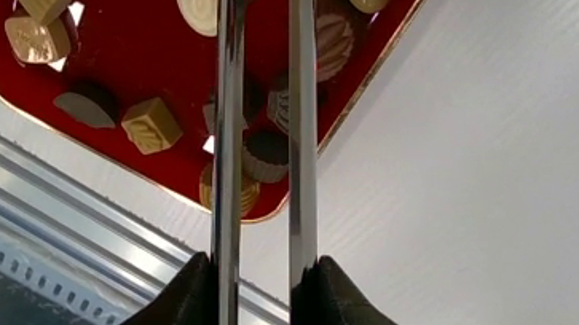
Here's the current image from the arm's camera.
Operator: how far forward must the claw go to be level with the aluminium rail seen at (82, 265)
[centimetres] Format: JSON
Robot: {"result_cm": 14.1}
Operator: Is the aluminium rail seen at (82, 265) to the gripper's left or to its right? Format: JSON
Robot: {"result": "left"}
